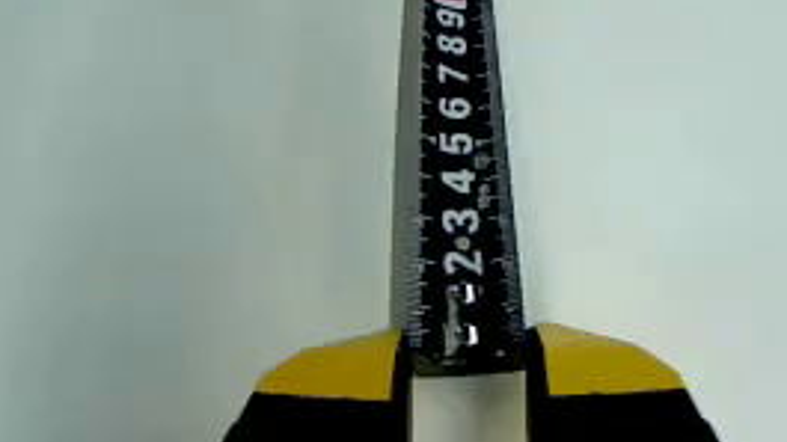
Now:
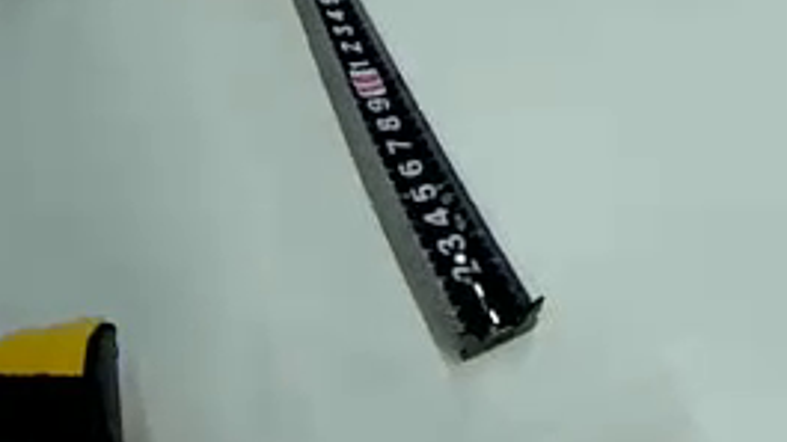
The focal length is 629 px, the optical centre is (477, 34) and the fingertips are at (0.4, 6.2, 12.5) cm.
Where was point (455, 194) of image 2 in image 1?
[494, 158]
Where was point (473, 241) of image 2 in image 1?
[489, 228]
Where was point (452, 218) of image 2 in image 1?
[478, 187]
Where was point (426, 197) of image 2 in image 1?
[456, 149]
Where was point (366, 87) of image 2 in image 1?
out of view
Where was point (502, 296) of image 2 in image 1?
[492, 312]
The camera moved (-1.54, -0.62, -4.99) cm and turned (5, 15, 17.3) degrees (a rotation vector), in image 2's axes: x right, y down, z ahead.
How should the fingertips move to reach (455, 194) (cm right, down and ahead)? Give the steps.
Match in image 1: (494, 158)
Lens distortion: small
With the camera's turn undone = (494, 158) rotated by (-5, -15, -17.3) degrees = (374, 233)
Disparity in x = 374 − 455 = -81 px
Pixels from centre = 374 − 477 = -103 px
Depth = (focal length × move right − pixels from centre × move ahead) ÷ disparity = (629 × (-1.54) − (-103) × (-4.99)) ÷ (-81) = (-968.66 − 513.97) ÷ (-81) = -1482.63 ÷ (-81) = 18.3 cm
Right of the camera ≈ -0.7 cm
Down from the camera ≈ 4.8 cm
Offset = (right, down, depth) − fingertips = (-0.7, 4.8, 18.3) − (0.4, 6.2, 12.5) = (-1.1, -1.4, 5.8) cm
Between the fingers? no
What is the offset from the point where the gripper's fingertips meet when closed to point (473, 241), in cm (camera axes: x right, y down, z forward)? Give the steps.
Match in image 1: (489, 228)
Lens distortion: small
With the camera's turn undone = (489, 228) rotated by (-5, -15, -17.3) degrees = (391, 306)
Disparity in x = 391 − 473 = -82 px
Pixels from centre = 391 − 477 = -86 px
Depth = (focal length × move right − pixels from centre × move ahead) ÷ disparity = (629 × (-1.54) − (-86) × (-4.99)) ÷ (-82) = (-968.66 − 429.14) ÷ (-82) = -1397.8 ÷ (-82) = 17.0 cm
Right of the camera ≈ -0.1 cm
Down from the camera ≈ 5.9 cm
Offset = (right, down, depth) − fingertips = (-0.1, 5.9, 17.0) − (0.4, 6.2, 12.5) = (-0.5, -0.3, 4.5) cm
Between the fingers? no
